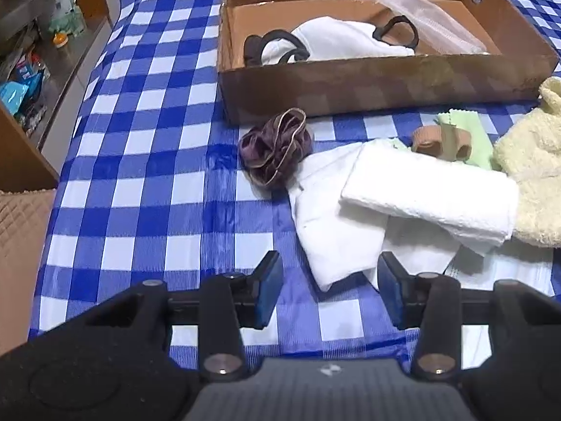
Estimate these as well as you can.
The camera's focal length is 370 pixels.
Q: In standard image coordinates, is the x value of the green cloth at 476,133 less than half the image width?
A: no
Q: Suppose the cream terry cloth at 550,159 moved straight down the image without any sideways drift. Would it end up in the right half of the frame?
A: yes
